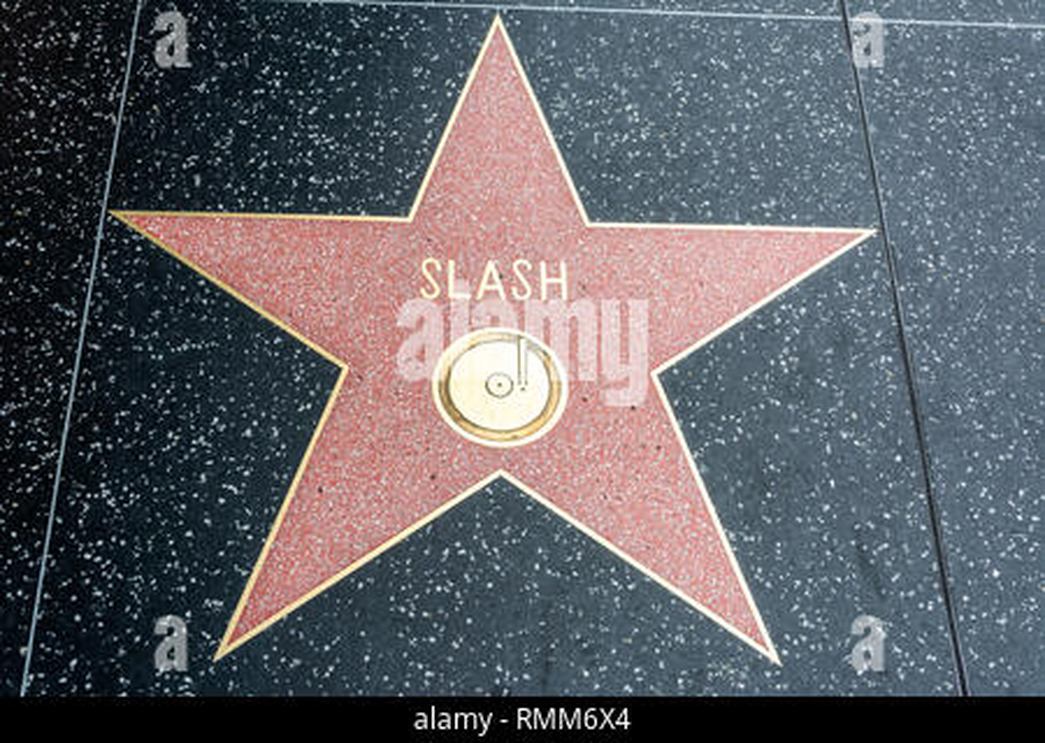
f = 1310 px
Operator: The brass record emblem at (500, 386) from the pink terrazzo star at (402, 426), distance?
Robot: 12 cm
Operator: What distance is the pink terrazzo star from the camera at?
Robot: 148 cm
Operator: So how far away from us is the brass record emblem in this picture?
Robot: 151 cm
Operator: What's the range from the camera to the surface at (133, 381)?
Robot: 150 cm
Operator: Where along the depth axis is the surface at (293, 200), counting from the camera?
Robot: 158 cm
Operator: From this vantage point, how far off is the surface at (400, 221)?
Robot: 157 cm
